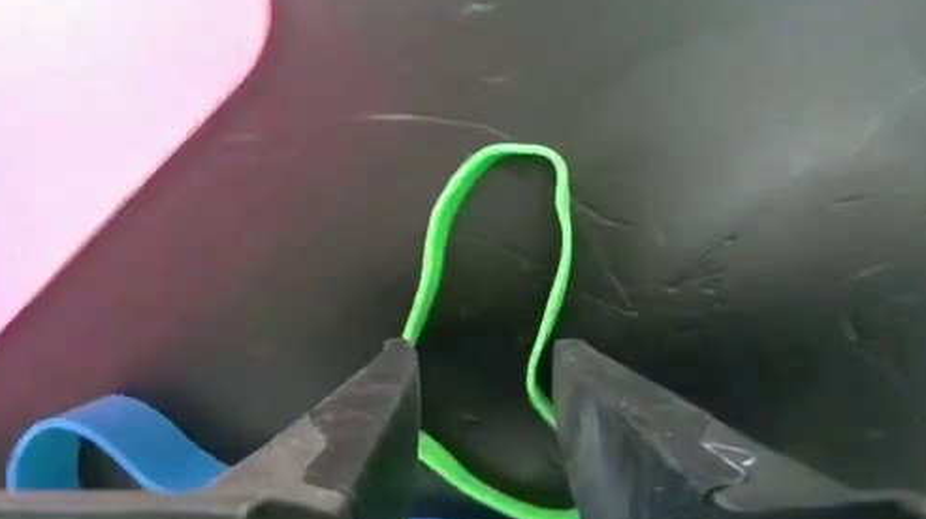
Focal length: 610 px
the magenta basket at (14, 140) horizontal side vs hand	left
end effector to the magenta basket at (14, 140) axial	3.9cm
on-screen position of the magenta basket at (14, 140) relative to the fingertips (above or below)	above
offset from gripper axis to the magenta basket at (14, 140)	left: 10.4cm, then up: 3.4cm
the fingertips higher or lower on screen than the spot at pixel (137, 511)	higher
